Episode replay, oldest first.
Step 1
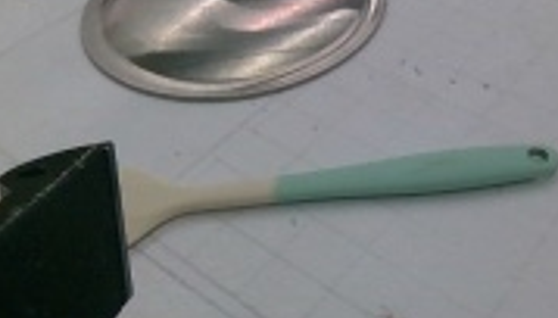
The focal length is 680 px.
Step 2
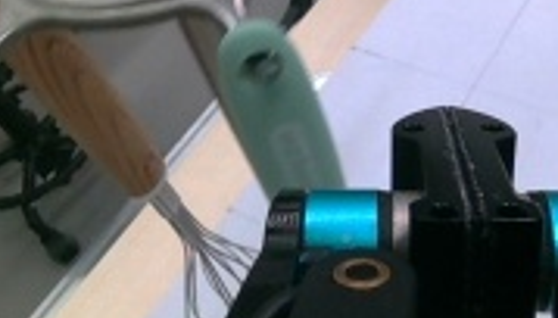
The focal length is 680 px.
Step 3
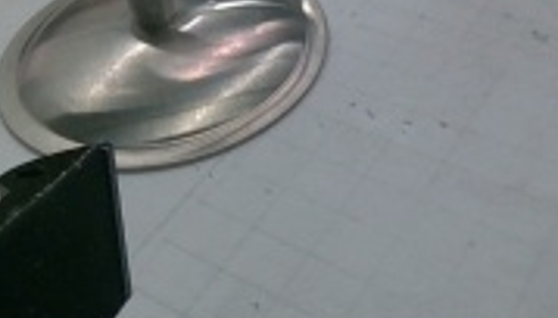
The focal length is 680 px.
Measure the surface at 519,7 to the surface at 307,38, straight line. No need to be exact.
A string stretched from the surface at 519,7 to the surface at 307,38 would measure 4 inches.

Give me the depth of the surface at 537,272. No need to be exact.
The distance between the lens and the surface at 537,272 is 9 inches.

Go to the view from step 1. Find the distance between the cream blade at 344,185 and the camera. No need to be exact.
The cream blade at 344,185 is at a depth of 10 inches.

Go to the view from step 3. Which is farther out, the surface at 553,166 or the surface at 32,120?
For the surface at 553,166 versus the surface at 32,120, the deeper object is the surface at 32,120.

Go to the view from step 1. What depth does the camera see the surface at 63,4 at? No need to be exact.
The surface at 63,4 is at a depth of 14 inches.

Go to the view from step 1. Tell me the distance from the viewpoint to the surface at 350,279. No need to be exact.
The scene depth at the surface at 350,279 is 9 inches.

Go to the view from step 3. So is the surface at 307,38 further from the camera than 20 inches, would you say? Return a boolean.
false

